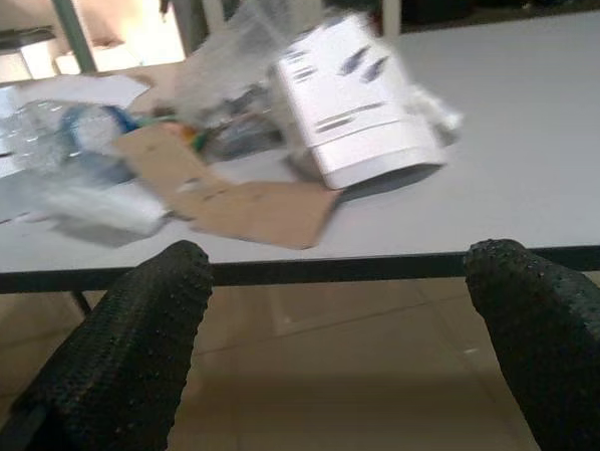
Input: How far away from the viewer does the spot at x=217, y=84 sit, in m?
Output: Close to 0.338 m.
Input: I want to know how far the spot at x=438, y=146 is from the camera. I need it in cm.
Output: Roughly 29.2 cm from the viewpoint.
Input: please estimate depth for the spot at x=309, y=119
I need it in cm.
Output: About 26.1 cm.
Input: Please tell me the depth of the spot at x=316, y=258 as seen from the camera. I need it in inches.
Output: Close to 8.5 in.
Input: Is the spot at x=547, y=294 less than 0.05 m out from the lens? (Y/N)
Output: N.
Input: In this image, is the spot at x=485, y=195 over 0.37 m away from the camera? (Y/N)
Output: N.
